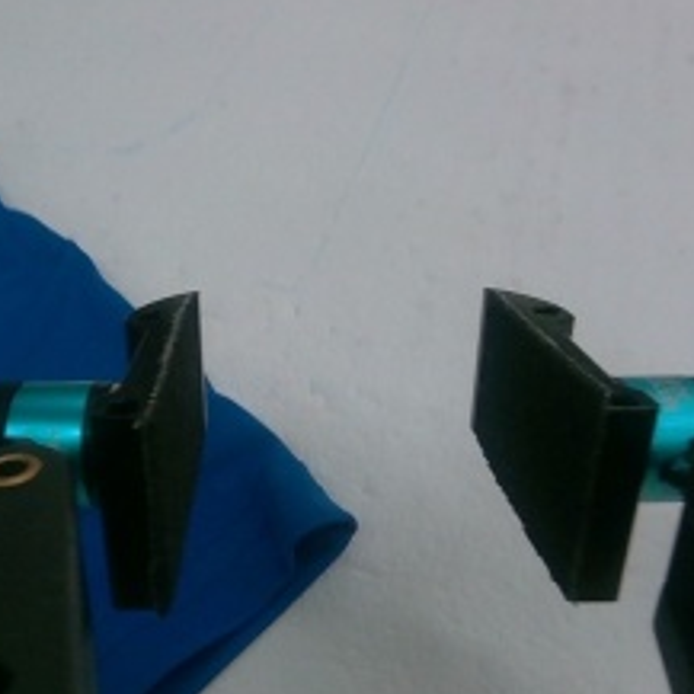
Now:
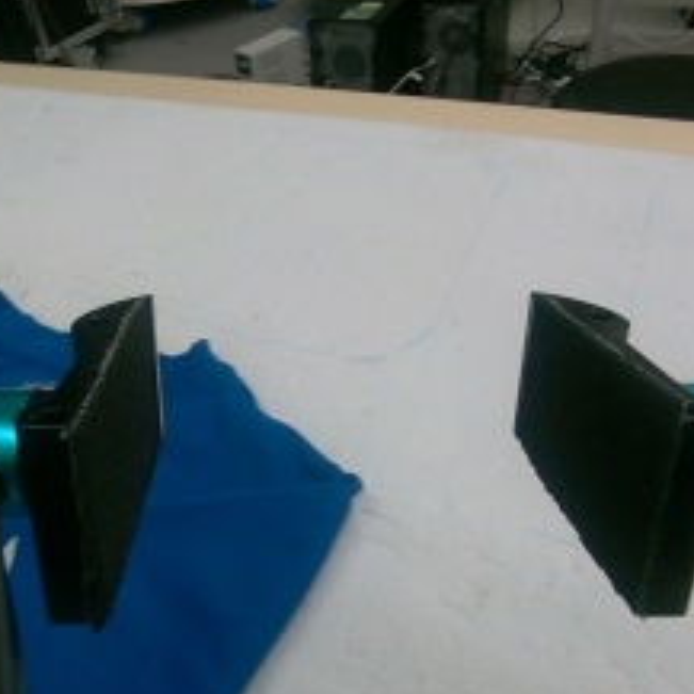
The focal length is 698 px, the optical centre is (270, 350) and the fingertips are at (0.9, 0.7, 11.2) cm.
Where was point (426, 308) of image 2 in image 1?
[199, 98]
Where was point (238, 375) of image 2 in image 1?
out of view
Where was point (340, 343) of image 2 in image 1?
[103, 139]
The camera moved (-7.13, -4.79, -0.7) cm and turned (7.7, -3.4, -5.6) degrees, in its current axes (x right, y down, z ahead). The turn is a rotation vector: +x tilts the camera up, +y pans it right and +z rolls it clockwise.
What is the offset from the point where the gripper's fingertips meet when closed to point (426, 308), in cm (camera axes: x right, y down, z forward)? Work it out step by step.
Match in image 1: (199, 98)
Lens distortion: small
Corrected for the turn = (199, 98) rotated by (-7.7, 3.4, 5.6) degrees = (262, 197)
Parallax in x = 262 - 426 = -164 px
Pixels from centre = 262 - 270 = -8 px
Depth = (focal length · move right - pixels from centre · move ahead) / parallax = (698 · (-7.13) - (-8) · (-0.7)) / (-164) = (-4976.74 - 5.6) / (-164) = -4982.34 / (-164) = 30.4 cm
Right of the camera = (x - centre x) · depth / focal length = (426 - 270) · 30.4 / 698 = 6.8 cm
Down from the camera = (y - centre y) · depth / focal length = (308 - 350) · 30.4 / 698 = -1.8 cm
From the fingertips = (right, down, depth) - fingertips = (6.8, -1.8, 30.4) - (0.9, 0.7, 11.2) = (5.9, -2.5, 19.2) cm
Would closing now pinch that exact spot? no
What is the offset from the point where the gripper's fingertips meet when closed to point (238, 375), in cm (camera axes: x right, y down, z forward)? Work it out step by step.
Match in image 1: out of view, so can't triangulate
Depth ≈ 27.1 cm
Right of the camera = (x - centre x) · depth / focal length = (238 - 270) · 27.1 / 698 = -1.2 cm
Down from the camera = (y - centre y) · depth / focal length = (375 - 350) · 27.1 / 698 = 1.0 cm
From the fingertips = (right, down, depth) - fingertips = (-1.2, 1.0, 27.1) - (0.9, 0.7, 11.2) = (-2.1, 0.3, 15.9) cm
Would closing now pinch that exact spot? no
